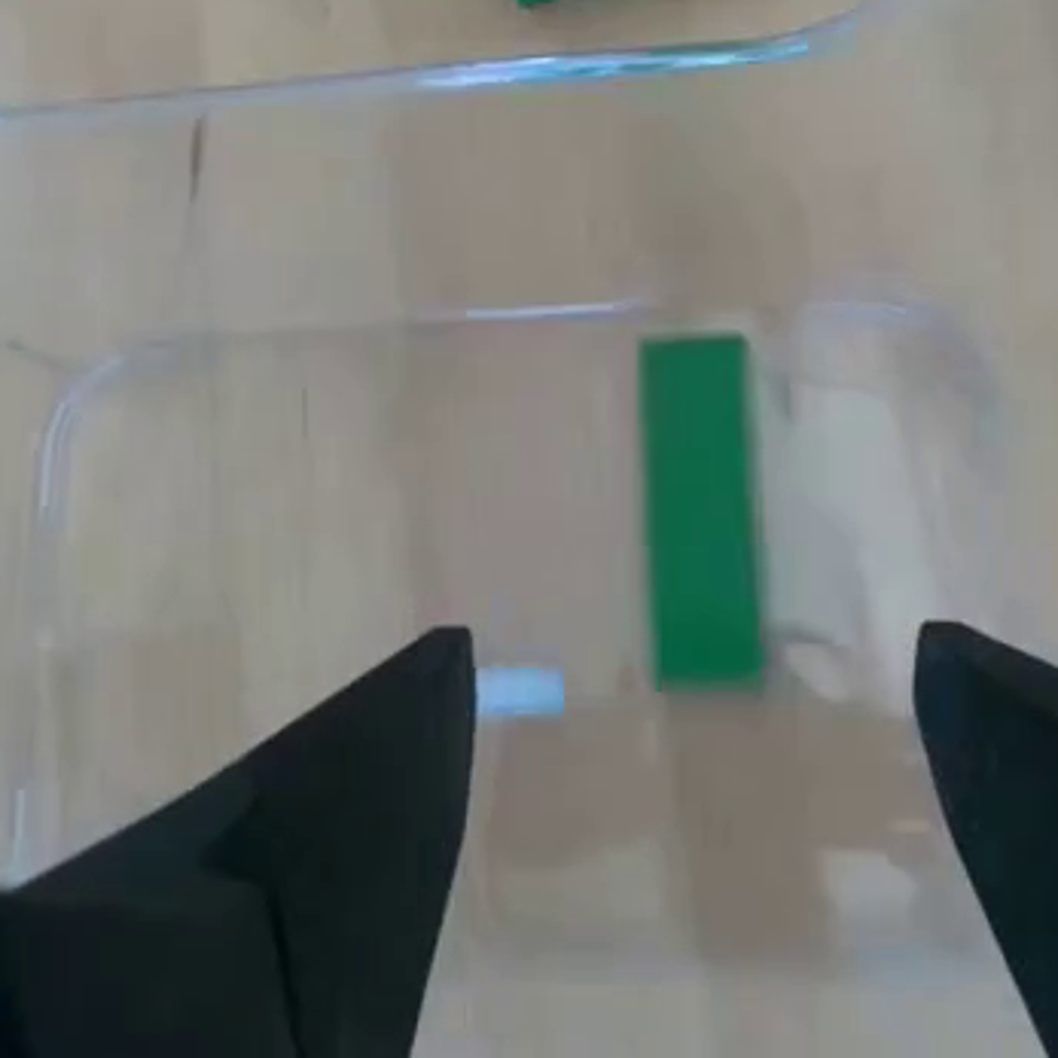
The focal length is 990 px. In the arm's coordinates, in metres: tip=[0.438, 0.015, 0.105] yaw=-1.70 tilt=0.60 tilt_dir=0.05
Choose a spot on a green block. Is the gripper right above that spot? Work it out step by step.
Green block: at (699, 510)
Going straight down, the gripper lands at: (718, 701)
Error right in the image: about -0.004 m
Error up in the image: about 0.045 m
Image right, in the arm's axes = (cos(yaw), sin(yaw)) = (cos(-1.70), sin(-1.70)) = (-0.129, -0.992)
Image up, in the arm's axes = (-sin(yaw), cos(yaw)) = (0.992, -0.129)
Move = error right * image right + error up * image up = -0.004 * (-0.129, -0.992) + 0.045 * (0.992, -0.129) = (0.045, -0.002) m
New position = tip + move = (0.438, 0.015) + (0.045, -0.002) = (0.483, 0.013) m
Distance to move = sqrt(0.045^2 + (-0.002)^2) = 0.045 m
Lined up (within 0.02 m)? 0.045 >= 0.02, so no
